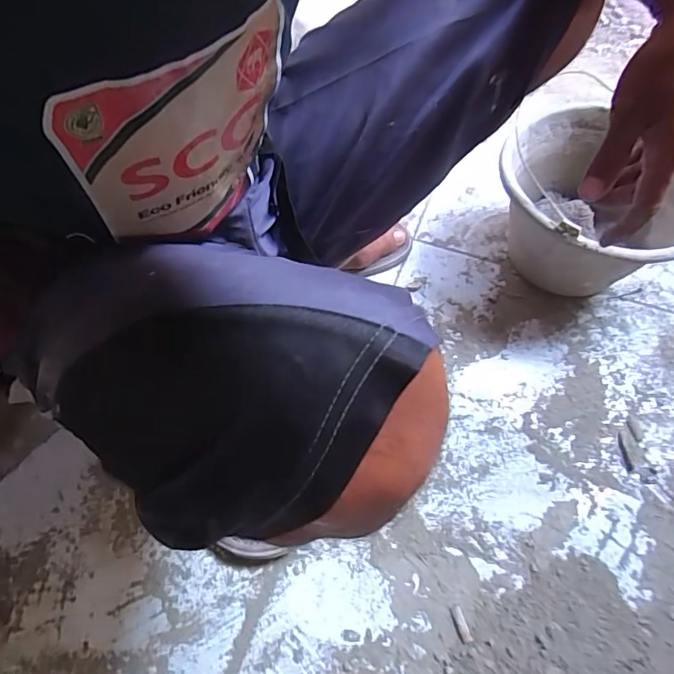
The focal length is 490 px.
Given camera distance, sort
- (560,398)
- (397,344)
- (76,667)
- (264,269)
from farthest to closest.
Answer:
(560,398) > (76,667) > (264,269) > (397,344)

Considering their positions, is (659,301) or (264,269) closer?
(264,269)

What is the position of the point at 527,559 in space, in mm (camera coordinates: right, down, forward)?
(205, 241, 526)

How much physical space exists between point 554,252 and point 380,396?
0.51 m

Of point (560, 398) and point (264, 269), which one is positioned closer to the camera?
point (264, 269)

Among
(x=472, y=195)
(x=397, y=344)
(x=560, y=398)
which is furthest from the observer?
(x=472, y=195)

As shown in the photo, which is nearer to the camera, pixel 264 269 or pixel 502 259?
pixel 264 269

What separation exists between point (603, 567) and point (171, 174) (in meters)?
0.57

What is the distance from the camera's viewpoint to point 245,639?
0.50 m

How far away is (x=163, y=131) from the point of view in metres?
0.24

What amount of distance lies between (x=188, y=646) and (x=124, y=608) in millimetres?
82

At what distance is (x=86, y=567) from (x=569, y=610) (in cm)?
51.9

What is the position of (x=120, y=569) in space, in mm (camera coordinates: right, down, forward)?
(-241, 259, 532)

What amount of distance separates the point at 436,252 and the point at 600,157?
0.35 m

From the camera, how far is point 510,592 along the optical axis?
509 millimetres

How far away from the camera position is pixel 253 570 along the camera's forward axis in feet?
1.73

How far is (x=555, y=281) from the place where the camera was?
661 mm

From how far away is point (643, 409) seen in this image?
610mm

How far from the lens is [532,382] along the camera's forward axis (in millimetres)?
625

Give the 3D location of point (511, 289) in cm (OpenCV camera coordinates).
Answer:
(24.6, -6.7, 69.5)

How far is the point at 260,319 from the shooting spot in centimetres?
19.2

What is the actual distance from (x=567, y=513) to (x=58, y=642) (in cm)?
56.7

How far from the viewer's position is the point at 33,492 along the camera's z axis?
0.57 meters
